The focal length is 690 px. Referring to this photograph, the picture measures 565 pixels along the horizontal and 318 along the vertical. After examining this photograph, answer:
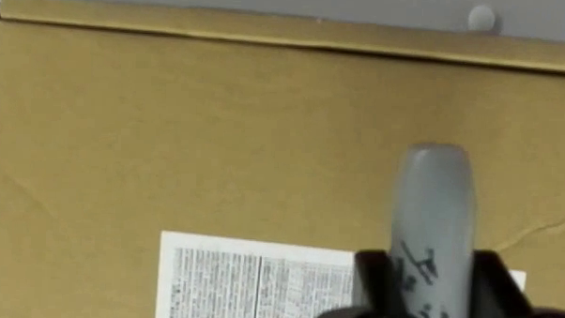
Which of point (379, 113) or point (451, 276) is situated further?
point (379, 113)

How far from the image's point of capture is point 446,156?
0.162 meters

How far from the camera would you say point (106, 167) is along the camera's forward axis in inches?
10.12

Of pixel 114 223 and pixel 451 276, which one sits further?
pixel 114 223

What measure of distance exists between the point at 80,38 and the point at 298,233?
0.345 ft

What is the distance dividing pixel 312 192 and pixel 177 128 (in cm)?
5.4

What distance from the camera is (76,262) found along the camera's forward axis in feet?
0.852

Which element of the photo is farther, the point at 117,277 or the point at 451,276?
the point at 117,277

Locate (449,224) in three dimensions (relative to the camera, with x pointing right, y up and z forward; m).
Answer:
(0.038, -0.015, 0.154)

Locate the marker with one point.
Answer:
[432,208]

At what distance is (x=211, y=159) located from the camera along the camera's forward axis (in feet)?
0.836

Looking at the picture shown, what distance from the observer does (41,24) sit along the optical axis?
0.256 m

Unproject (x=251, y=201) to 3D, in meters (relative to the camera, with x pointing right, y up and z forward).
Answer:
(-0.011, -0.016, 0.255)

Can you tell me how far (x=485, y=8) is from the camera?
1.085 ft

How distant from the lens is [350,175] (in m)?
0.252

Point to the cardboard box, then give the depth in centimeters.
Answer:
[152, 143], 25.6 centimeters

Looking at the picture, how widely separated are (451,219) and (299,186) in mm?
104

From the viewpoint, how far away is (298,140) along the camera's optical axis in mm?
252

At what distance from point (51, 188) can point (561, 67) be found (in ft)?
0.624
